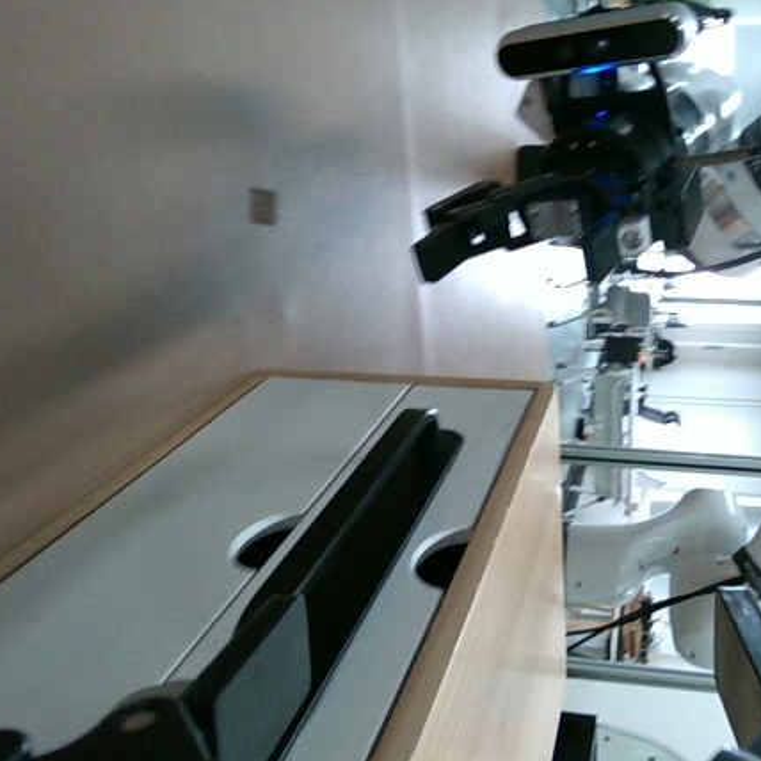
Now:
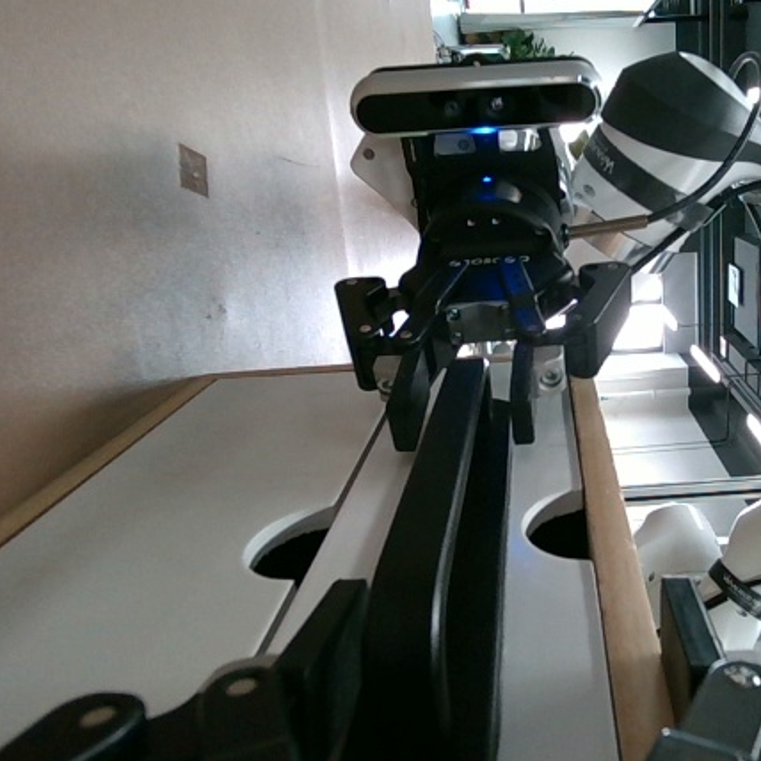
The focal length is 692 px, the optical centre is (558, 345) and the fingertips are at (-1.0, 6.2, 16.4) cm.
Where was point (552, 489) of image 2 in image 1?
[455, 522]
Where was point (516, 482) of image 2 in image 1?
[431, 511]
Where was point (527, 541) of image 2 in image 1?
[411, 569]
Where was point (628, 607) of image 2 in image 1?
[439, 644]
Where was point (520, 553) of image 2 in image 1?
[396, 582]
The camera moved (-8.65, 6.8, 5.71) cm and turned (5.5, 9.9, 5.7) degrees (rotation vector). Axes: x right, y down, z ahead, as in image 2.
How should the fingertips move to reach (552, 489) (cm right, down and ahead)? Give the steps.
In image 1: (455, 522)
Lens distortion: small
Corrected for the turn = (455, 522) rotated by (-5.5, -9.9, -5.7) degrees = (346, 620)
Shift in x = 346 - 552 = -206 px
Pixels from centre = 346 - 558 = -212 px
Depth = (focal length · move right - pixels from centre · move ahead) / shift = (692 · (-8.65) - (-212) · 5.71) / (-206) = (-5985.8 - (-1210.52)) / (-206) = -4775.28 / (-206) = 23.2 cm
Right of the camera = (x - centre x) · depth / focal length = (552 - 558) · 23.2 / 692 = -0.2 cm
Down from the camera = (y - centre y) · depth / focal length = (489 - 345) · 23.2 / 692 = 4.8 cm
Offset = (right, down, depth) - fingertips = (-0.2, 4.8, 23.2) - (-1.0, 6.2, 16.4) = (0.8, -1.4, 6.8) cm
Between the fingers? no
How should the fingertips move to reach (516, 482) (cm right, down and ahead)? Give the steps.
In image 1: (431, 511)
Lens distortion: small
Corrected for the turn = (431, 511) rotated by (-5.5, -9.9, -5.7) degrees = (319, 612)
Shift in x = 319 - 516 = -197 px
Pixels from centre = 319 - 558 = -239 px
Depth = (focal length · move right - pixels from centre · move ahead) / shift = (692 · (-8.65) - (-239) · 5.71) / (-197) = (-5985.8 - (-1364.69)) / (-197) = -4621.11 / (-197) = 23.5 cm
Right of the camera = (x - centre x) · depth / focal length = (516 - 558) · 23.5 / 692 = -1.4 cm
Down from the camera = (y - centre y) · depth / focal length = (482 - 345) · 23.5 / 692 = 4.7 cm
Offset = (right, down, depth) - fingertips = (-1.4, 4.7, 23.5) - (-1.0, 6.2, 16.4) = (-0.4, -1.5, 7.1) cm
Between the fingers? no
